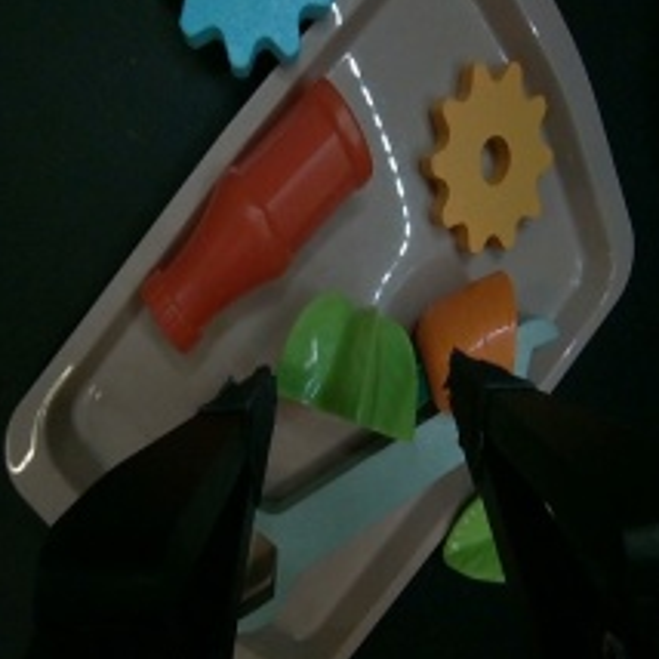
> Let me know the depth of the yellow gear at (494, 155).
Along the camera's viewing axis, the yellow gear at (494, 155) is 187 mm out.
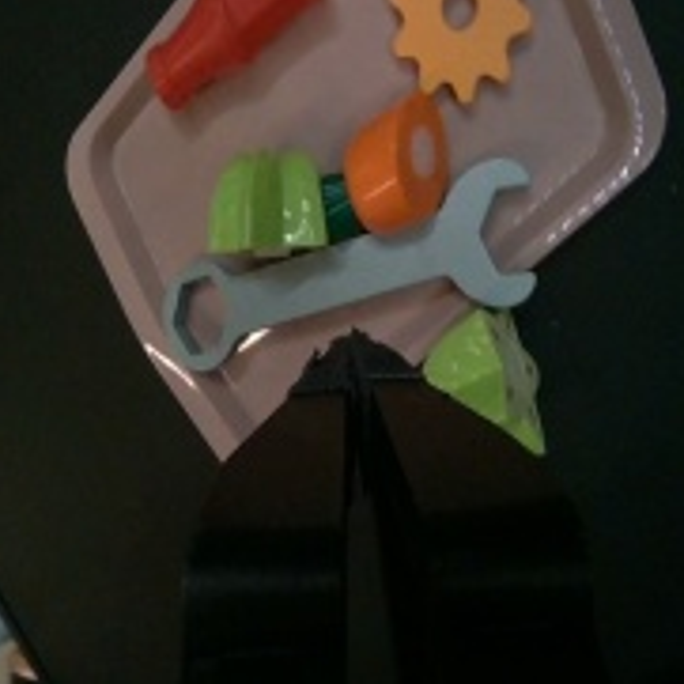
> Let me know the depth of the blue wrench at (349, 273).
Along the camera's viewing axis, the blue wrench at (349, 273) is 237 mm out.
